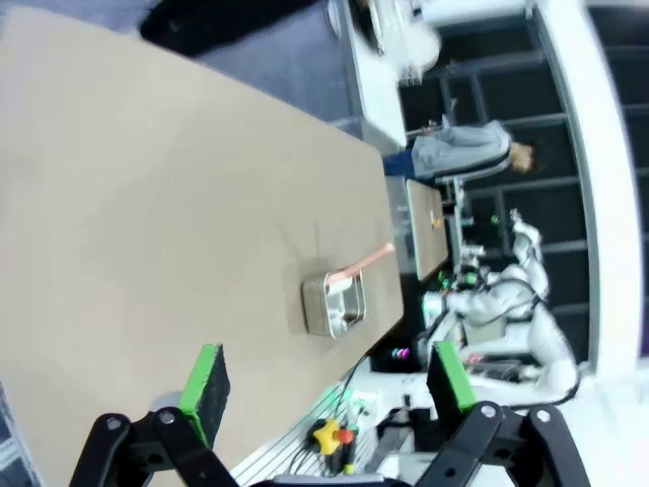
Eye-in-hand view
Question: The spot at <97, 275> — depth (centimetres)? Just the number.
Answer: 33.2

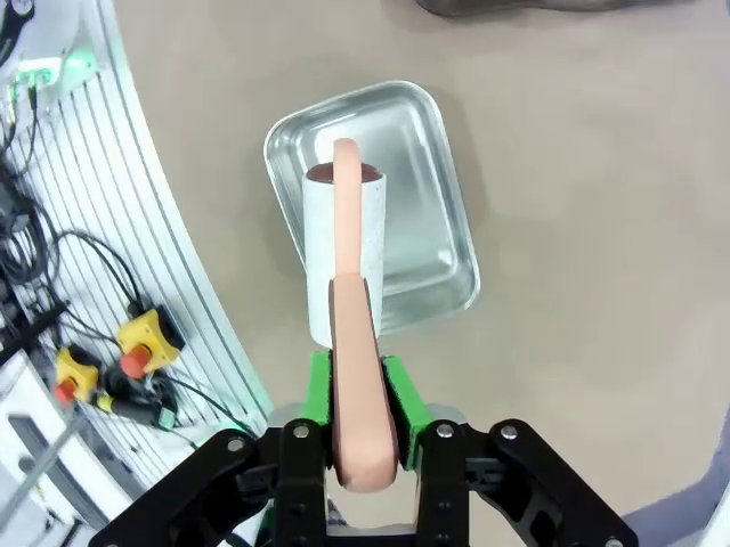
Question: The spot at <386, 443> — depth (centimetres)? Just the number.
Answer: 10.8

